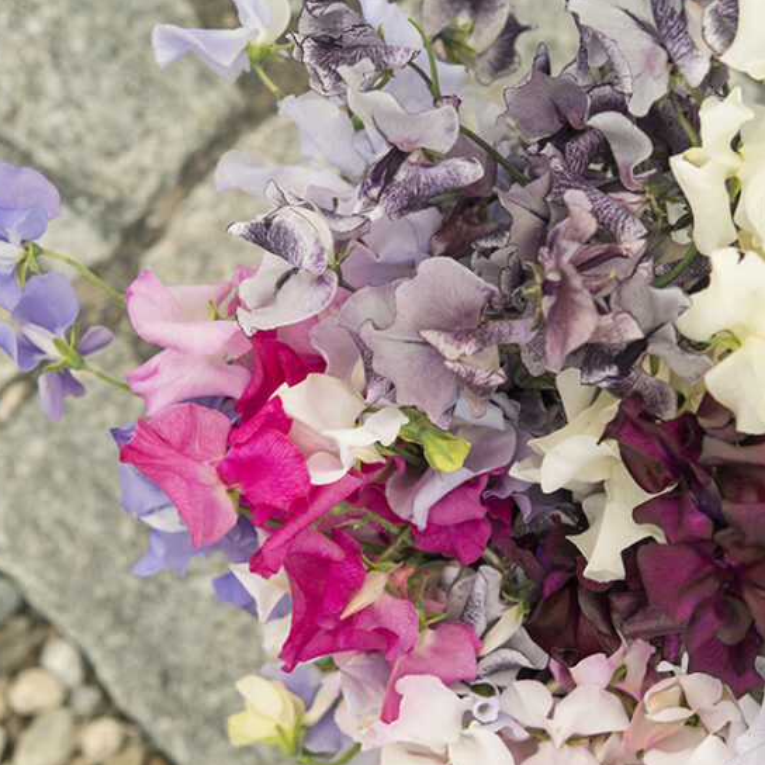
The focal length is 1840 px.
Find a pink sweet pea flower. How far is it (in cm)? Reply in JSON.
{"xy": [187, 466], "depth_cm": 45.8}
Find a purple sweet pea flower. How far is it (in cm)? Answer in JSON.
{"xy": [45, 338], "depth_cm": 50.3}
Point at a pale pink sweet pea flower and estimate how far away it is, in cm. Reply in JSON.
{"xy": [186, 342], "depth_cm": 47.4}
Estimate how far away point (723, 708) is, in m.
0.477
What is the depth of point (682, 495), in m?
0.436
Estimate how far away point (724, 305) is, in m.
0.414
